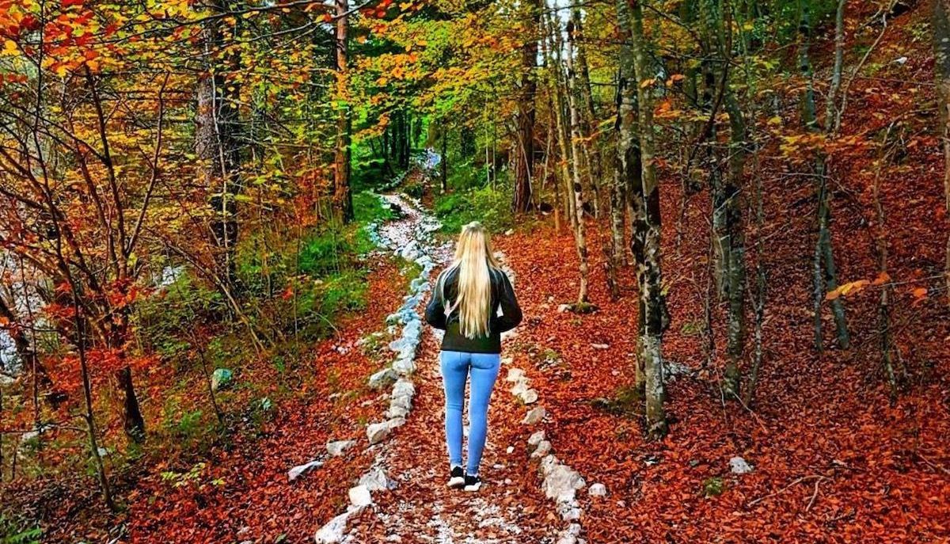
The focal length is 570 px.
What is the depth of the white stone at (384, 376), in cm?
737.5
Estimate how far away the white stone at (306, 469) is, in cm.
569.1
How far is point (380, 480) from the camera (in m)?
4.959
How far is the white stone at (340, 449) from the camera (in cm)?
596.9
